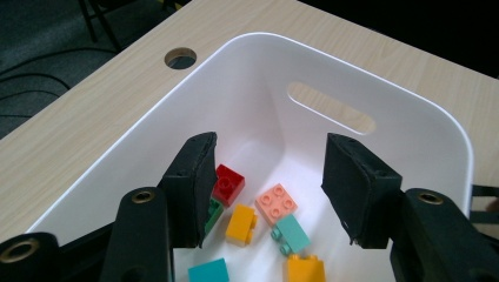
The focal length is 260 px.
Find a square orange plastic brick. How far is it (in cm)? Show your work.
Pixel: (238, 233)
Edges: (235, 243), (249, 207)
Span in pixels = sqrt((249 - 235)**2 + (243 - 207)**2) = 39 px
Real span ~ 3.5 cm
Depth = focal length * real span / span in pixels = 260 * 3.5 / 39 = 23.3 cm
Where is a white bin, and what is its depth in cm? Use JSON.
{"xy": [231, 100], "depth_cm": 23.8}
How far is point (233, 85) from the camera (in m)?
0.23
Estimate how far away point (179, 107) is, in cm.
18.1
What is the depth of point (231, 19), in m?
0.45
